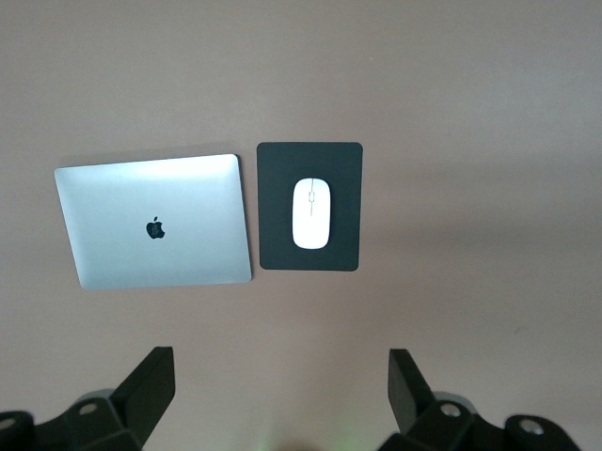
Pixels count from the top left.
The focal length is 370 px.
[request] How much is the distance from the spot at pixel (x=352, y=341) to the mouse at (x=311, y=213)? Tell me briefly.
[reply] Approximately 24.2 cm.
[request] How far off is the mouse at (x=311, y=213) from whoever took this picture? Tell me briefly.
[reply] It's roughly 56.2 cm from the lens.
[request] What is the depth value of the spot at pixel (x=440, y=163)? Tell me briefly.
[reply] Depth: 55.9 cm.
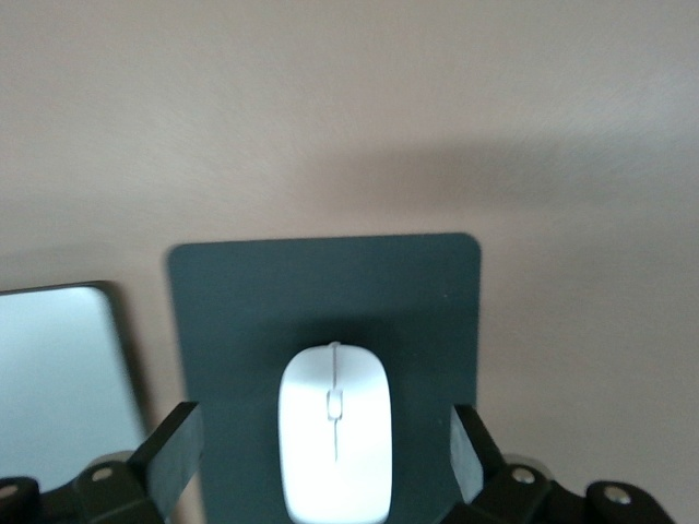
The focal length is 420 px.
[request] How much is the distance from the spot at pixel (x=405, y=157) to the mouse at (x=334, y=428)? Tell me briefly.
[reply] Approximately 14.0 cm.
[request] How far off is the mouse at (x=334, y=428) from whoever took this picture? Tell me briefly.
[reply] It's roughly 21.4 cm from the lens.
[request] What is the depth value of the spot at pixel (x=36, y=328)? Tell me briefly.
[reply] Depth: 21.7 cm.
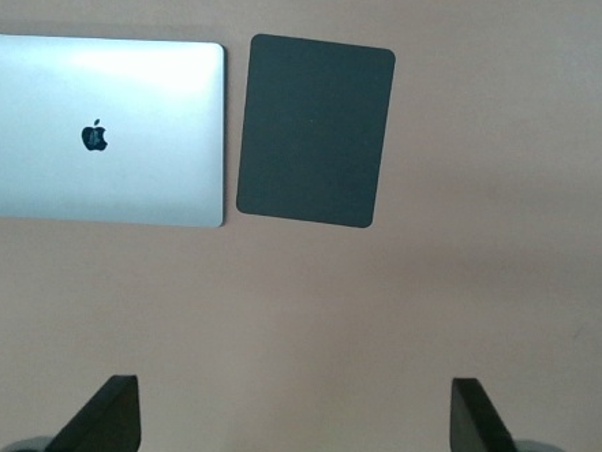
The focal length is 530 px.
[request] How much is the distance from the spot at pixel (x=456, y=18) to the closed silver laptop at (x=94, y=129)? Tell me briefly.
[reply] Approximately 42.9 cm.
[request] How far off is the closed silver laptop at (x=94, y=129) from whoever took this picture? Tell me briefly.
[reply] It's roughly 61.6 cm from the lens.
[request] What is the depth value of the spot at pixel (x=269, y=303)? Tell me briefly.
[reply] Depth: 66.3 cm.
